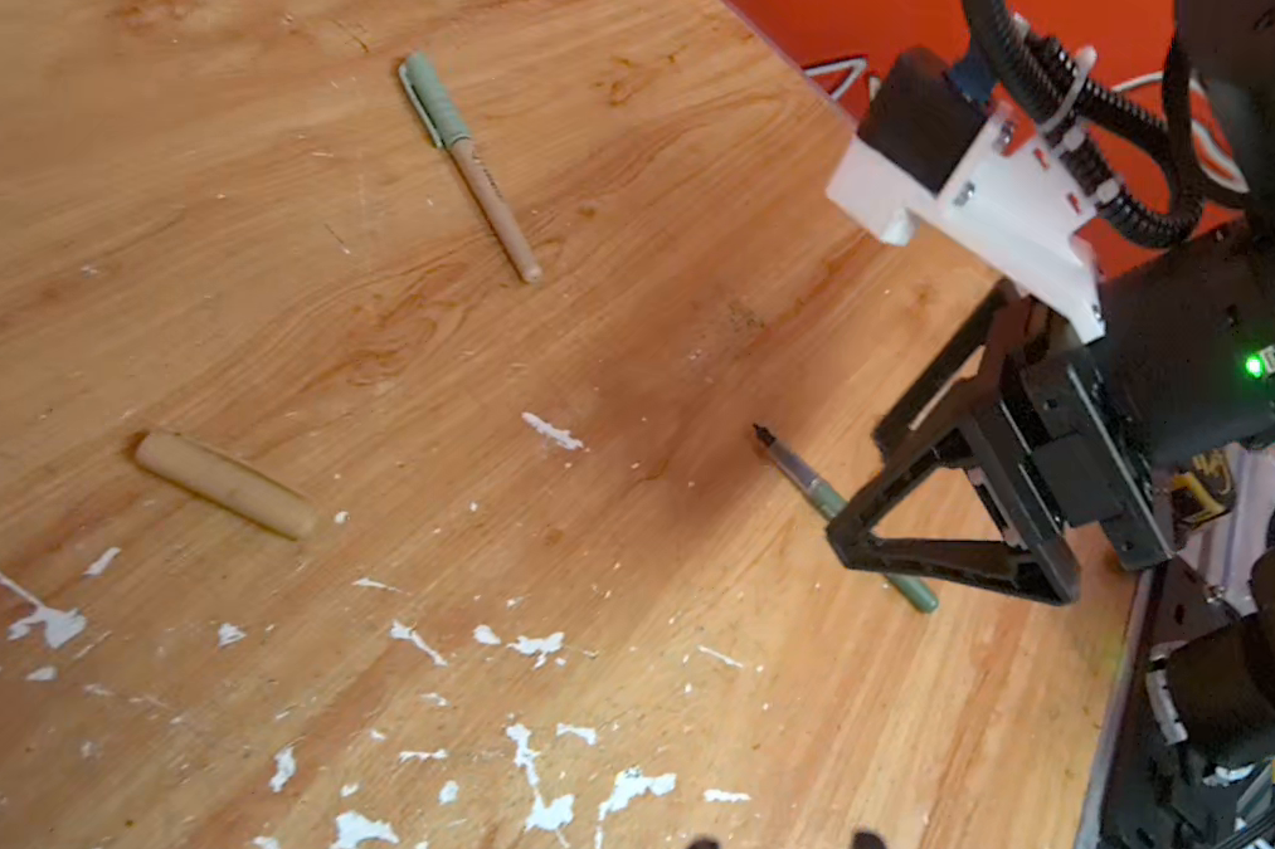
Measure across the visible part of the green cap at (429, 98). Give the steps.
Actual span: about 5.1 cm
Edge pixels: (407, 57), (454, 141)
Span in the image = sqrt((454 - 407)^2 + (141 - 57)^2) = 96 px
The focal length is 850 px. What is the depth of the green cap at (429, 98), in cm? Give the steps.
Distance = focal length * actual span / span in the image = 850 * 5.1 / 96 = 45.2 cm
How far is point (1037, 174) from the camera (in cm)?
24.2
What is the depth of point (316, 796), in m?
0.26
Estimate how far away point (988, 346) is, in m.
0.27
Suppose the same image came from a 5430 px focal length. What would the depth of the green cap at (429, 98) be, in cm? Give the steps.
Distance = focal length * actual span / span in the image = 5430 * 5.1 / 96 = 288.5 cm
